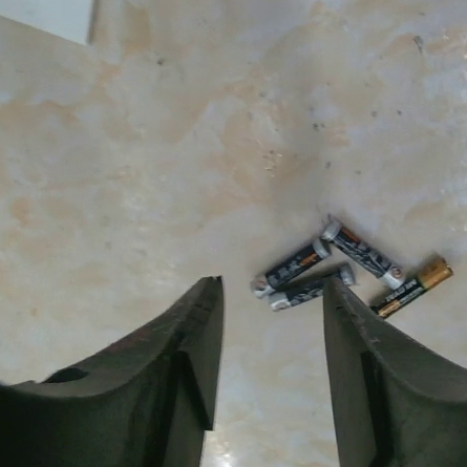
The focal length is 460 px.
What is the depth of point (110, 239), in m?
0.230
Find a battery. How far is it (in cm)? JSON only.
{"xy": [339, 235], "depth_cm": 20.3}
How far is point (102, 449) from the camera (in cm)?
5.3
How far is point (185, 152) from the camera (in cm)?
20.9
